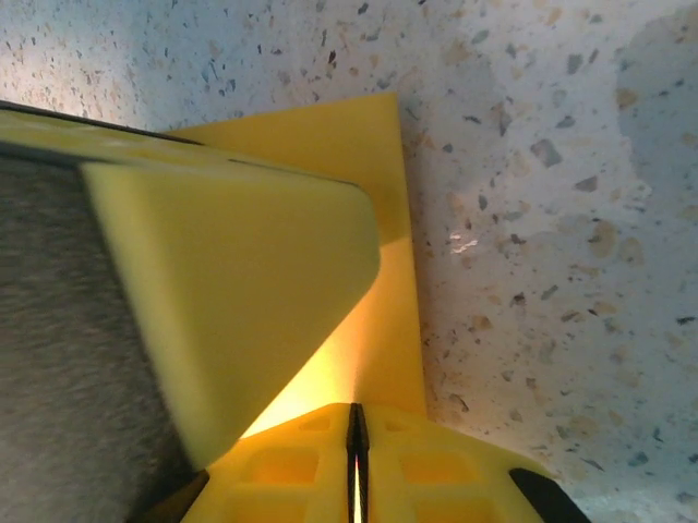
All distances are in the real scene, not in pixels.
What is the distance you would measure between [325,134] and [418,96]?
0.065ft

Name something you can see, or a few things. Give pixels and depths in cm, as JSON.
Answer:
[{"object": "paper", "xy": [366, 136], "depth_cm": 8.0}]

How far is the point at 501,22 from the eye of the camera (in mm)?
64

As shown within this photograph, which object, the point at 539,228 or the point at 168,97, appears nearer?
the point at 539,228

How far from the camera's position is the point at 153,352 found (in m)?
0.042

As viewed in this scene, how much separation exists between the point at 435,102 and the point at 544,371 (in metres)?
0.051

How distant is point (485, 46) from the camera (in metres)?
0.067

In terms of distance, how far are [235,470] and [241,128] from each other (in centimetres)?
7.1

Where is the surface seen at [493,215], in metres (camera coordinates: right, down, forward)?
(0.025, -0.009, 0.073)

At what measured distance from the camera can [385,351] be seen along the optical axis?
0.091 meters

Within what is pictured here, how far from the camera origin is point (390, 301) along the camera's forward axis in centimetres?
8.7

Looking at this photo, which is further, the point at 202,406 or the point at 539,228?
the point at 539,228

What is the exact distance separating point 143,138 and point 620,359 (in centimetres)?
8.2

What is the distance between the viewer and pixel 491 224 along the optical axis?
0.244 feet

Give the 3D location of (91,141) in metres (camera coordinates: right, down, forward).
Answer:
(-0.030, -0.014, 0.049)

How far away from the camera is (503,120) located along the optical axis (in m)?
0.068

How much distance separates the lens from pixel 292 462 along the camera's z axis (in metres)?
0.069
